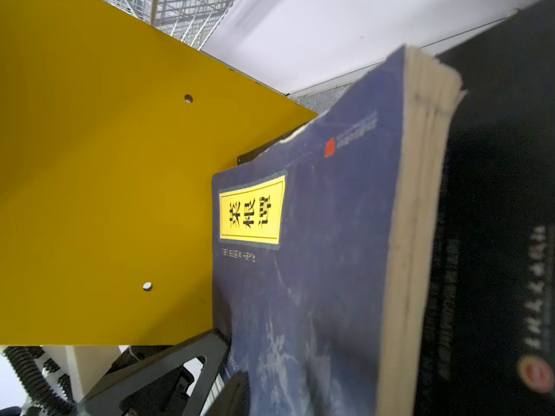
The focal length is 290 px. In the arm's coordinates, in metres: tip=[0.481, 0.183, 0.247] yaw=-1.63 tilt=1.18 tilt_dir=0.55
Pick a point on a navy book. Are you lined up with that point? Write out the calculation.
Navy book: at (325, 212)
Spot straight below the gripper: (305, 389)
Error right in the image ≈ 0.025 m
Error up in the image ≈ 0.047 m
Image right, in the arm's axes = (cos(yaw), sin(yaw)) = (cos(-1.63), sin(-1.63)) = (-0.059, -0.998)
Image up, in the arm's axes = (-sin(yaw), cos(yaw)) = (0.998, -0.059)
Move = error right * image right + error up * image up = 0.025 * (-0.059, -0.998) + 0.047 * (0.998, -0.059) = (0.045, -0.028) m
New position = tip + move = (0.481, 0.183) + (0.045, -0.028) = (0.526, 0.155) m
Distance to move = sqrt(0.045^2 + (-0.028)^2) = 0.053 m
Lined up (within 0.02 m)? 0.053 >= 0.02, so no
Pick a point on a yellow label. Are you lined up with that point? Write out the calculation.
Yellow label: at (251, 207)
Spot straight below the gripper: (305, 389)
Error right in the image ≈ -0.039 m
Error up in the image ≈ 0.075 m
Image right, in the arm's axes = (cos(yaw), sin(yaw)) = (cos(-1.63), sin(-1.63)) = (-0.059, -0.998)
Image up, in the arm's axes = (-sin(yaw), cos(yaw)) = (0.998, -0.059)
Move = error right * image right + error up * image up = -0.039 * (-0.059, -0.998) + 0.075 * (0.998, -0.059) = (0.077, 0.034) m
New position = tip + move = (0.481, 0.183) + (0.077, 0.034) = (0.558, 0.217) m
Distance to move = sqrt(0.077^2 + 0.034^2) = 0.084 m
Lined up (within 0.02 m)? 0.084 >= 0.02, so no
